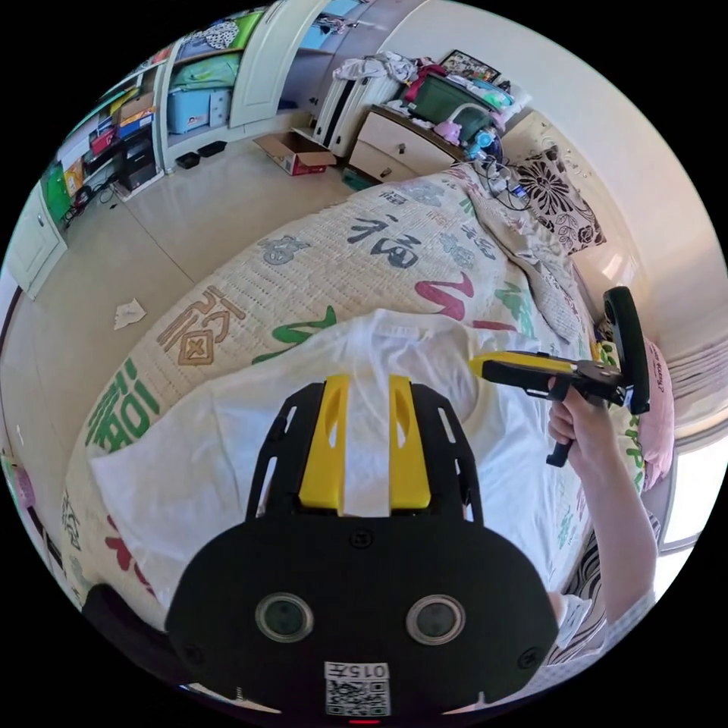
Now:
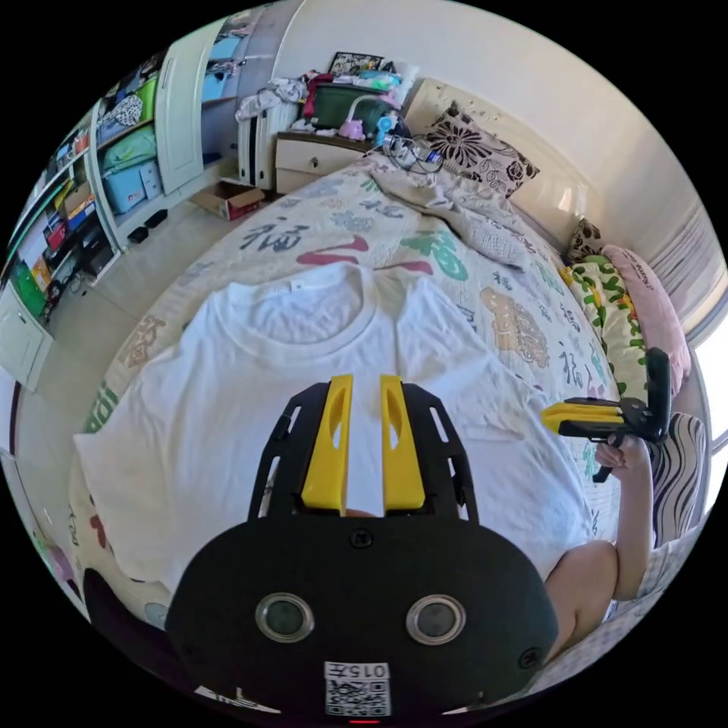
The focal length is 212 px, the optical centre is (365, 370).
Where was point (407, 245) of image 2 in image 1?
[500, 299]
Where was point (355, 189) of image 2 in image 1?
[455, 206]
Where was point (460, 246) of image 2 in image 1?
[533, 308]
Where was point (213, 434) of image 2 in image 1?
hidden
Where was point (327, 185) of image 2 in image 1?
[430, 190]
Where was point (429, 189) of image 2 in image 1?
[520, 235]
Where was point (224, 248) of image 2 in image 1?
[324, 229]
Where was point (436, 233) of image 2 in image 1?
[522, 293]
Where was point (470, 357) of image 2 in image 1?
[524, 433]
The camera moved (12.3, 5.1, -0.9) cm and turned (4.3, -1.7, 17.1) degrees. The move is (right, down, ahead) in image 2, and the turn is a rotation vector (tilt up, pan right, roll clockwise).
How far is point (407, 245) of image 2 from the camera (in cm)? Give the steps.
Same point in image 1: (500, 299)
Lens distortion: too large to triangulate
Depth by eye ≈ 31.4 cm
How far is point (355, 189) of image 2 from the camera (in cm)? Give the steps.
Same point in image 1: (455, 206)
Lens distortion: too large to triangulate
Depth by eye ≈ 39.2 cm
